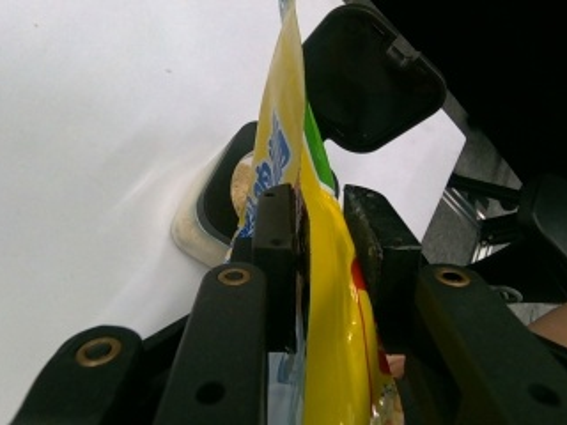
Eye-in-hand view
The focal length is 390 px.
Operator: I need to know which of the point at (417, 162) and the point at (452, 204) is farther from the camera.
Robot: That's the point at (452, 204).
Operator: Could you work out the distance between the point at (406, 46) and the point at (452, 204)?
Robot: Best guess: 141.3 cm.
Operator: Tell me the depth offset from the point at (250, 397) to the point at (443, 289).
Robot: The gap is 2.2 cm.
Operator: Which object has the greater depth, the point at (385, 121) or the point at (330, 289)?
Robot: It's the point at (385, 121).
